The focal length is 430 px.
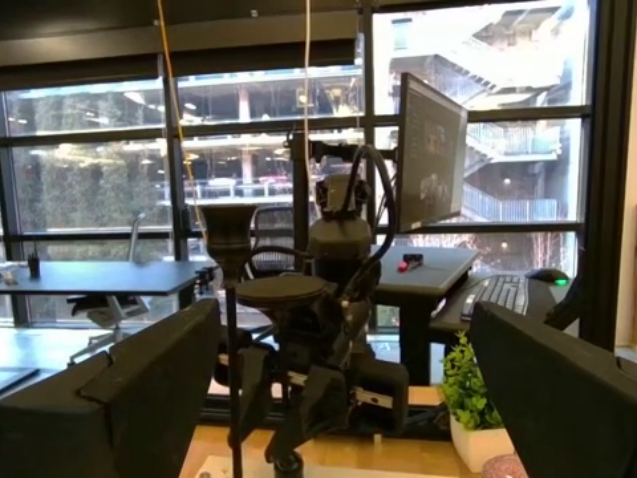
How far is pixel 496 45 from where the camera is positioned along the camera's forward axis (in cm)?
314.7

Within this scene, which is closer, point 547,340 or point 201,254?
point 547,340

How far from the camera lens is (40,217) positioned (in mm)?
3529

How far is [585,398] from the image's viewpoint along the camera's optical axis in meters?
0.069

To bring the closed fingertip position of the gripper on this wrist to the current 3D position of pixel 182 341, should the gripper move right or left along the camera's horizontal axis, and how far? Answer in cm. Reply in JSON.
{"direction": "left", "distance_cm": 3.2}

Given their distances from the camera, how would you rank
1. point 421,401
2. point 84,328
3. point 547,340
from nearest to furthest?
point 547,340 → point 421,401 → point 84,328

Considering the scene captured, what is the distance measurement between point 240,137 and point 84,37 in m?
1.385

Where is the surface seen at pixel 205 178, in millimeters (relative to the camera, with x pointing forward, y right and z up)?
(3420, -913, 484)

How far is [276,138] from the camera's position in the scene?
10.905 ft

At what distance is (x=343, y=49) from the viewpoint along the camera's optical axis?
314.9 cm

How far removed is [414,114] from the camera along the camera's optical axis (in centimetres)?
102.9

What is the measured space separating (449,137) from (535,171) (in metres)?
2.318

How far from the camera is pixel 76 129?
11.258 feet

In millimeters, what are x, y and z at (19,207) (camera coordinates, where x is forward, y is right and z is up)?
(3532, -2543, 265)

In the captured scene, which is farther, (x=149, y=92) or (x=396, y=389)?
(x=149, y=92)

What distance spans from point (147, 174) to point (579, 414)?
145.36 inches

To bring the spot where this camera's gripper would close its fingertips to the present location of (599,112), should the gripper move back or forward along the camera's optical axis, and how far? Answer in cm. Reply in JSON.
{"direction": "forward", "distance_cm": 46.7}

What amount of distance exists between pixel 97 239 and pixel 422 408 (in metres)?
3.435

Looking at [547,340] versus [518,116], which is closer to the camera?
[547,340]

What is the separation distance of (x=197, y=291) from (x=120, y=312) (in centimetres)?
84.0

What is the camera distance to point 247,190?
133.93 inches

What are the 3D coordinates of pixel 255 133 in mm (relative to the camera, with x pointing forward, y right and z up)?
(3333, -493, 820)

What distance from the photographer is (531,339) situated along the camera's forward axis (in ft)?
0.272

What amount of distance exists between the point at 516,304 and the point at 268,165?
2571 millimetres

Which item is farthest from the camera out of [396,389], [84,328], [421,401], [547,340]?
[84,328]

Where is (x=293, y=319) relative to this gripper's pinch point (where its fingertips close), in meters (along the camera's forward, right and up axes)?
(0.265, -0.028, -0.050)

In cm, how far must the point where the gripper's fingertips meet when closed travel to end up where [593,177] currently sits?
61.4
